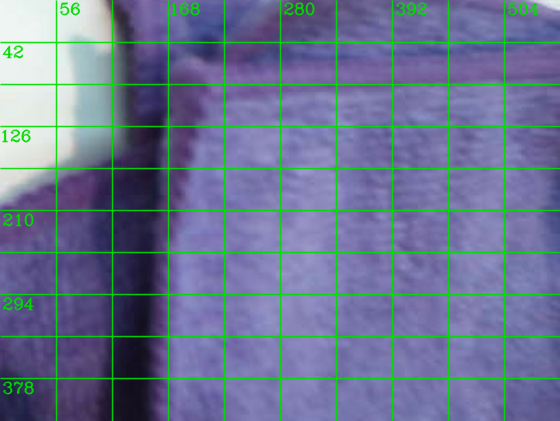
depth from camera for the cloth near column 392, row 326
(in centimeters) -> Approximately 13.9 cm
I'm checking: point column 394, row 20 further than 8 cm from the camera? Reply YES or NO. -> YES
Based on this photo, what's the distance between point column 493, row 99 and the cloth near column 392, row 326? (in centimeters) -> Approximately 4.8 cm
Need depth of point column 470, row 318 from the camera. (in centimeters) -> Approximately 15.3 cm
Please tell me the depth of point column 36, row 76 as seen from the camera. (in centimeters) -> Approximately 10.2 cm
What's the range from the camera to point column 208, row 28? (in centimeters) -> Approximately 11.5 cm
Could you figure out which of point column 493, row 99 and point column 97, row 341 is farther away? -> Point column 493, row 99
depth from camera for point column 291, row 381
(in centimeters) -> Approximately 12.3 cm
